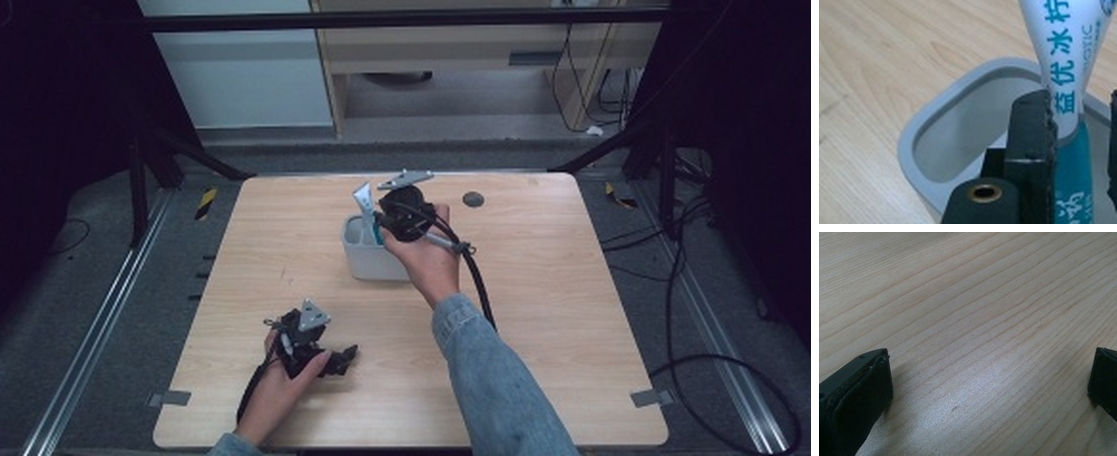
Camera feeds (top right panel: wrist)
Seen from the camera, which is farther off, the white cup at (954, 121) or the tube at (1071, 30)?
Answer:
the white cup
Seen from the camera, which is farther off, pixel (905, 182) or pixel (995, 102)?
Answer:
pixel (905, 182)
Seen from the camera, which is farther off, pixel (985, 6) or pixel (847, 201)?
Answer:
pixel (985, 6)
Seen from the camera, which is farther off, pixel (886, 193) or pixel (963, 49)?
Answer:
pixel (963, 49)
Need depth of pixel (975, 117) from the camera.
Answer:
0.206 m
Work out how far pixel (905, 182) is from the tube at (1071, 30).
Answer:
0.199 m
